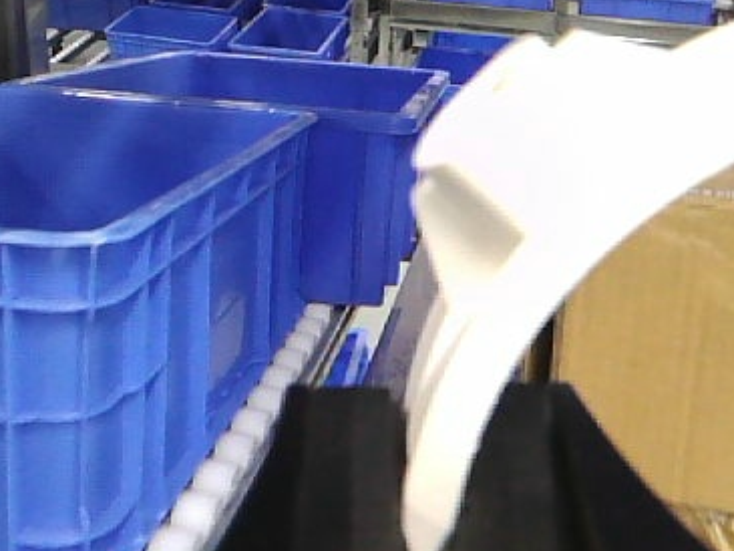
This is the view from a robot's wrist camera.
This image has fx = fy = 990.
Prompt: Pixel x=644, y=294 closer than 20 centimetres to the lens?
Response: no

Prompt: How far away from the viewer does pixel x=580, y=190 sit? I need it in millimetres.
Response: 103 millimetres

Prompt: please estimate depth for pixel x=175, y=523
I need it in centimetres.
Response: 54.5 centimetres

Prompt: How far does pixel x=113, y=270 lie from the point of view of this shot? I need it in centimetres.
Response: 44.1 centimetres

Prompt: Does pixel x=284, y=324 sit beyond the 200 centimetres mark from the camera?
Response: no

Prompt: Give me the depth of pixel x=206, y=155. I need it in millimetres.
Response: 824 millimetres

